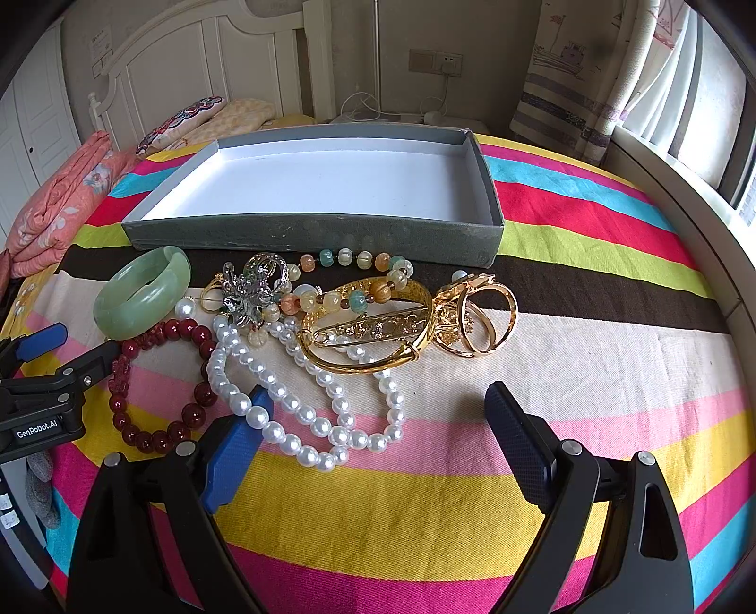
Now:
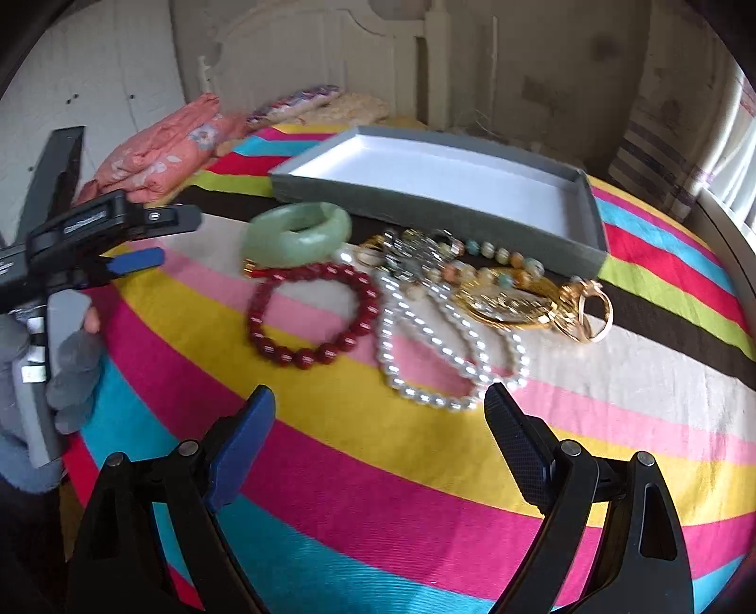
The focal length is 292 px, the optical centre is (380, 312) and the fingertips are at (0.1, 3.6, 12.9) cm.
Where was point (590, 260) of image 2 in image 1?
[482, 238]
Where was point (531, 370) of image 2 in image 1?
[411, 410]
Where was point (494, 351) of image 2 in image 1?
[359, 394]
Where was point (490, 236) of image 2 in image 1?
[352, 239]
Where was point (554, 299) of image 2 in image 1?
[430, 309]
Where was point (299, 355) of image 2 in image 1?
[156, 439]
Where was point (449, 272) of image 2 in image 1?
[287, 305]
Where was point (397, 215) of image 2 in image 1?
[253, 239]
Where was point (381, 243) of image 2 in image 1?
[222, 282]
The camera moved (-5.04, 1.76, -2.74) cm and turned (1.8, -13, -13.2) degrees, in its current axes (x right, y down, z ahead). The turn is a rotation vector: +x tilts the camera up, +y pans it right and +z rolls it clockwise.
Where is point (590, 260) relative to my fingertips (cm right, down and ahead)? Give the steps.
Match in image 1: (482, 238)
Lens distortion: too large to triangulate
Estimated depth ≈ 15.5 cm
Right of the camera ≈ 14.0 cm
Down from the camera ≈ -3.4 cm
From the fingertips = (right, down, depth) - fingertips = (14.0, -3.4, 15.5) - (0.1, 3.6, 12.9) = (13.9, -7.0, 2.6) cm
Between the fingers? no
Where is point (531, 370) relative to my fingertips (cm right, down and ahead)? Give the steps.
Match in image 1: (411, 410)
Lens distortion: too large to triangulate
Estimated depth ≈ 13.7 cm
Right of the camera ≈ 8.0 cm
Down from the camera ≈ 3.1 cm
From the fingertips = (right, down, depth) - fingertips = (8.0, 3.1, 13.7) - (0.1, 3.6, 12.9) = (7.9, -0.5, 0.8) cm
Between the fingers? no
